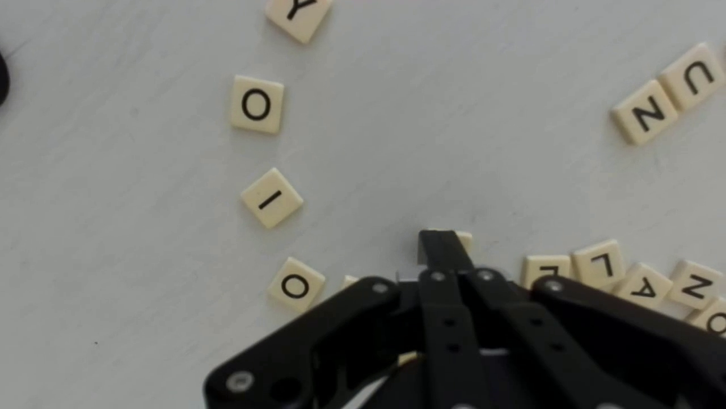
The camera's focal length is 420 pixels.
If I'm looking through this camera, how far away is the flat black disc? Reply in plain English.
Maybe 153 mm.

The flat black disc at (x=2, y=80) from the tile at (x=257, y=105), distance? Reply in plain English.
About 93 mm.

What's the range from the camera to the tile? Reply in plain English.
It's 157 mm away.

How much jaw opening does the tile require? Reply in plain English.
Best guess: 19 mm.

